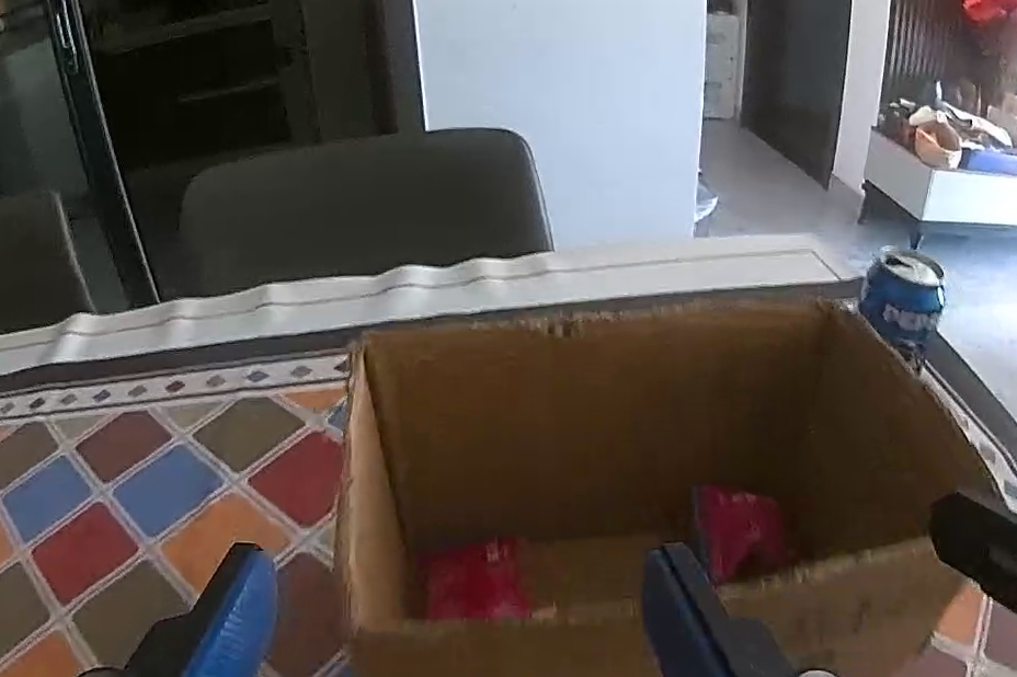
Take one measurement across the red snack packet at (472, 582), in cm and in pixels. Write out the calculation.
Real size ≈ 4.6 cm
Edge pixels: (425, 588), (518, 577)
Apparent size = √((518 - 425)² + (588 - 577)²) = 94 px
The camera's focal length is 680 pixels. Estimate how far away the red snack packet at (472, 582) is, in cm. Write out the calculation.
Distance from the camera = focal length · real size / apparent size = 680 · 4.6 / 94 = 33.3 cm
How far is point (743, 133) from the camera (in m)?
3.095
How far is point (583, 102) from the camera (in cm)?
127.3
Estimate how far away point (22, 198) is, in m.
0.684
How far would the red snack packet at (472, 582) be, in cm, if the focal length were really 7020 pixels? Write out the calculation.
Distance from the camera = focal length · real size / apparent size = 7020 · 4.6 / 94 = 343.5 cm
